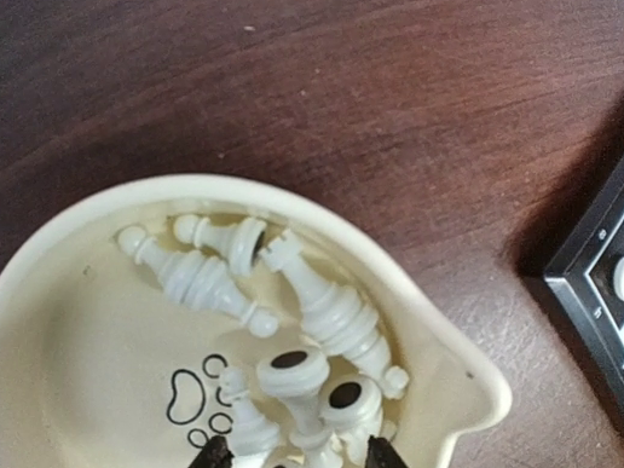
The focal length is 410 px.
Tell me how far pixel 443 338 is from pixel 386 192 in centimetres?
6.0

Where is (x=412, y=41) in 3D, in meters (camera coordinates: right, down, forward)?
(0.036, -0.067, 0.130)

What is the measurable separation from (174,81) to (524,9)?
0.141 m

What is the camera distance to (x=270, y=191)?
0.085 meters

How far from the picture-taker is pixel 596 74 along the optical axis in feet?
0.466

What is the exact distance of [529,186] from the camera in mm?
135

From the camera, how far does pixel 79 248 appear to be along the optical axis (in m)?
0.088

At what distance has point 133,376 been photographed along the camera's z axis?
10.6 cm

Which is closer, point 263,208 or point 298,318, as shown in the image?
point 263,208

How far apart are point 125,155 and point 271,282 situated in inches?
2.43

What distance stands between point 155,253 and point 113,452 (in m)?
0.069

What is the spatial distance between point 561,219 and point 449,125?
0.193ft

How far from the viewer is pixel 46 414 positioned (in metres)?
0.100

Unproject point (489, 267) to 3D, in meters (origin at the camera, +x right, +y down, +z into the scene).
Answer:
(0.062, 0.011, 0.133)

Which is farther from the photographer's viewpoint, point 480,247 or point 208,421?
point 480,247

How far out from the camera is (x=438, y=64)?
0.429 feet

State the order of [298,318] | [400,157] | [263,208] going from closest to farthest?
[263,208] → [298,318] → [400,157]

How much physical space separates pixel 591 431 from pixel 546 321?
2.70 inches

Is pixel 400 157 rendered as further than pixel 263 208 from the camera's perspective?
Yes

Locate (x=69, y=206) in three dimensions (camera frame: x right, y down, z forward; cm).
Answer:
(-7.7, -0.9, 11.4)

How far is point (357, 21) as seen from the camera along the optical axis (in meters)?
0.127

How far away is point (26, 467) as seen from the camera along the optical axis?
84 millimetres

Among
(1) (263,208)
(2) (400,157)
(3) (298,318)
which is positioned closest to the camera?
(1) (263,208)
